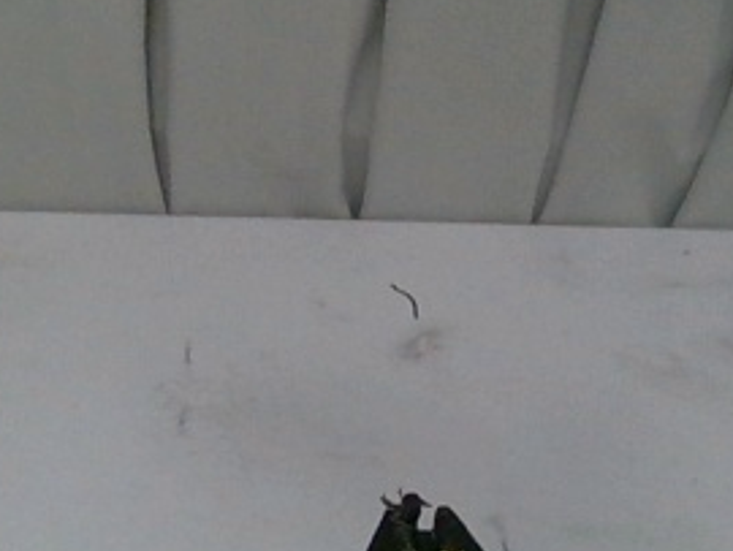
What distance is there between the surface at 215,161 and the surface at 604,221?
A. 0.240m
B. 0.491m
A
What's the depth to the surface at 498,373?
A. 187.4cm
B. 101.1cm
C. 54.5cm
C
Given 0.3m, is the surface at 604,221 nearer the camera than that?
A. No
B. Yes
A
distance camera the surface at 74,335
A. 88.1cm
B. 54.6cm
B
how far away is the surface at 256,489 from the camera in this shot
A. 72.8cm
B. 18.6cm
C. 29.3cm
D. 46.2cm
D
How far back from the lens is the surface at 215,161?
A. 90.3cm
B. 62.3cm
B
